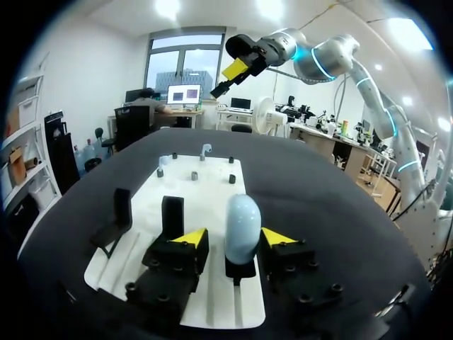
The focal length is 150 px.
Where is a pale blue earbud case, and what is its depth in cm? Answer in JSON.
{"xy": [241, 220], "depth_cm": 8.8}
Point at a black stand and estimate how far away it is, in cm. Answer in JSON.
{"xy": [239, 270], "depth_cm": 8.4}
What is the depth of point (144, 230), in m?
0.12
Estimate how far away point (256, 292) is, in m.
0.09
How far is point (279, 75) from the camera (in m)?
2.20
